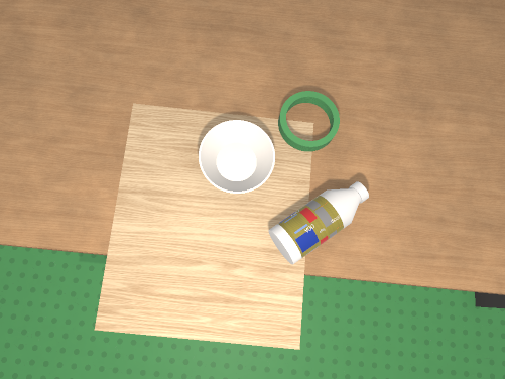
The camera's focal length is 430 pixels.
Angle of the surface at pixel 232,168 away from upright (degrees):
90 deg
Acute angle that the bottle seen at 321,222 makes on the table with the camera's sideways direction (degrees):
35 deg
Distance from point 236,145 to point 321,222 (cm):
19 cm
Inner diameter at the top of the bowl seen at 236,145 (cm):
11 cm
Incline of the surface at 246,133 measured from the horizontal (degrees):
53 deg
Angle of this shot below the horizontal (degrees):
76 deg
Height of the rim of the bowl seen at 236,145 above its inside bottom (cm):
3 cm
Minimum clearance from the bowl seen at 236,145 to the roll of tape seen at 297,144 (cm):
3 cm
